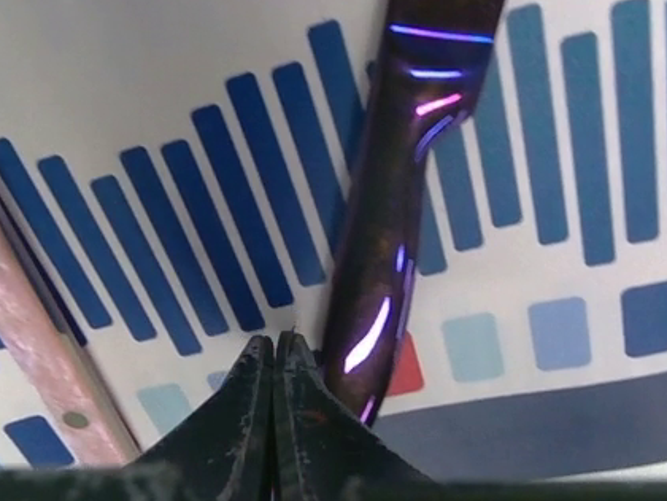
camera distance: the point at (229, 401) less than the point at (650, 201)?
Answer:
Yes
